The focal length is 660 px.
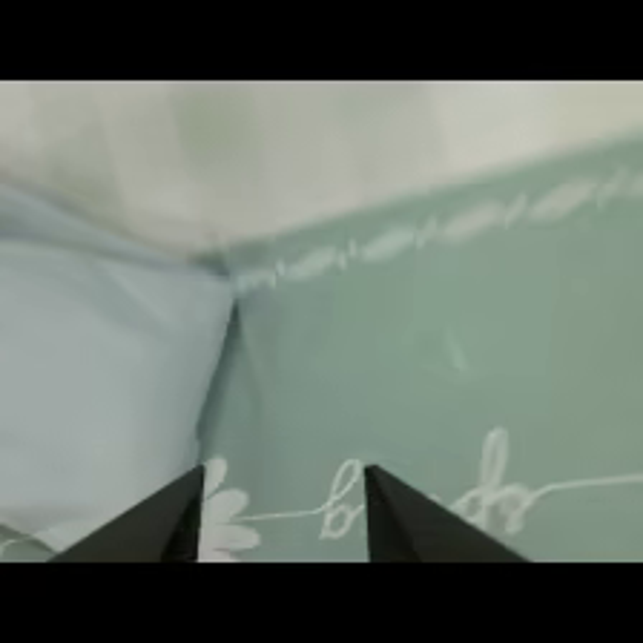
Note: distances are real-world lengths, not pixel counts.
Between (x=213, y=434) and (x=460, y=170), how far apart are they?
6.73 inches

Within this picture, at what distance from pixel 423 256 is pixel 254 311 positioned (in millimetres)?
84

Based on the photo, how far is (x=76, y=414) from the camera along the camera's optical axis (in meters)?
0.353

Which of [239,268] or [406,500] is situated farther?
[239,268]

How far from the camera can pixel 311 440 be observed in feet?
1.021

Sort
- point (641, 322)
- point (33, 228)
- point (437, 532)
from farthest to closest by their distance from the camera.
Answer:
point (33, 228) > point (641, 322) > point (437, 532)

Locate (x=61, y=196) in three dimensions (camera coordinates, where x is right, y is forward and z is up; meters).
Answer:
(-0.113, 0.343, 0.084)

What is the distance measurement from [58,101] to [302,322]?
6.89 inches

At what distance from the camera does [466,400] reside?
0.917 feet

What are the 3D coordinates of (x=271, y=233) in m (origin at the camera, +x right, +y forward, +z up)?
(-0.004, 0.307, 0.058)

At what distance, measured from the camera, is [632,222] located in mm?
244

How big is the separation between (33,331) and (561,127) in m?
0.268

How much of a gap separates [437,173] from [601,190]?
0.062 m

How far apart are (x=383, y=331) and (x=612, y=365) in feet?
0.298

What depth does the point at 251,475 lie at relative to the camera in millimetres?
329

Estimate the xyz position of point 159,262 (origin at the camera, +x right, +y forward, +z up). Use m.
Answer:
(-0.060, 0.330, 0.047)

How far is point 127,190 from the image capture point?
33.5 centimetres

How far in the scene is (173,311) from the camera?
1.057ft

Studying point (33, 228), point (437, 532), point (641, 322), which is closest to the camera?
point (437, 532)

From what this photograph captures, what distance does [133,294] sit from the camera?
1.083ft

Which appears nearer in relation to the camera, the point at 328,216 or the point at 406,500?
the point at 406,500

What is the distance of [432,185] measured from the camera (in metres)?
0.275
